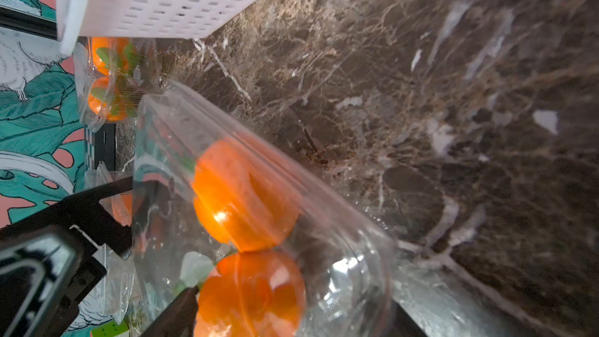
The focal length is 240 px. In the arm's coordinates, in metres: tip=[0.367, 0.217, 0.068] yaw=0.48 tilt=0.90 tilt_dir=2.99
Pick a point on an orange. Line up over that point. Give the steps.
Orange: pixel (249, 312)
Where the gripper would land: (351, 260)
Gap right in the picture ≈ -0.008 m
Gap up in the picture ≈ -0.005 m
Picture right, in the arm's axes = (cos(yaw), sin(yaw)) = (cos(0.48), sin(0.48)) = (0.887, 0.462)
Picture up, in the arm's axes = (-sin(yaw), cos(yaw)) = (-0.462, 0.887)
Move = gap right × picture right + gap up × picture up = -0.008 × (0.887, 0.462) + (-0.005) × (-0.462, 0.887) = (-0.005, -0.008) m
Goal = tip + move = (0.367, 0.217) + (-0.005, -0.008) = (0.362, 0.209) m
Distance to move = √((-0.005)² + (-0.008)²) = 0.009 m
Lined up before moving (within 0.02 m)? 0.009 < 0.02, so yes
